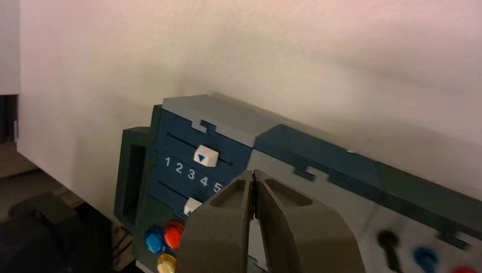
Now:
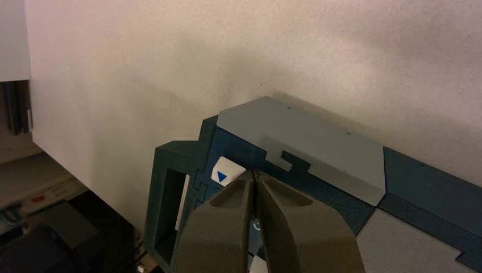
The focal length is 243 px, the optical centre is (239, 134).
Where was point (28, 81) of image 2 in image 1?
[17, 96]
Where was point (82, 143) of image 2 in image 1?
[65, 147]
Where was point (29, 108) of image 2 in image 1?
[16, 120]
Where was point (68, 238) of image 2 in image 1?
[53, 214]
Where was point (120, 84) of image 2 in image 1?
[98, 94]
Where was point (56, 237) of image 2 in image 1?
[42, 214]
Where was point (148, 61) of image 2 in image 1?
[121, 75]
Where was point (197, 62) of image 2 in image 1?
[157, 74]
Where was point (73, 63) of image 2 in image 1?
[59, 79]
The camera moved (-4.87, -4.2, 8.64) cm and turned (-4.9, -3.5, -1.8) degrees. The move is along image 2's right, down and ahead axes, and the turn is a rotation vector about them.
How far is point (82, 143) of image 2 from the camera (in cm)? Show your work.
Same point in image 1: (65, 147)
Lens distortion: small
Corrected for the turn = (65, 147) rotated by (4.9, 3.5, 1.8) degrees = (87, 121)
Shift in y = 121 − 143 = -22 px
Pixels from centre = 121 − 134 = -13 px
Depth = (focal length × move down − pixels from centre × move ahead) ÷ shift = (243 × (-4.2) − (-13) × 8.64) ÷ (-22) = (-1020.6 − (-112.32)) ÷ (-22) = -908.28 ÷ (-22) = 41.3 cm
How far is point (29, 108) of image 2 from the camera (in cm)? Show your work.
Same point in image 1: (16, 120)
Lens distortion: small
Corrected for the turn = (16, 120) rotated by (4.9, 3.5, 1.8) degrees = (41, 94)
Shift in y = 94 − 108 = -14 px
Pixels from centre = 94 − 134 = -40 px
Depth = (focal length × move down − pixels from centre × move ahead) ÷ shift = (243 × (-4.2) − (-40) × 8.64) ÷ (-14) = (-1020.6 − (-345.6)) ÷ (-14) = -675 ÷ (-14) = 48.2 cm
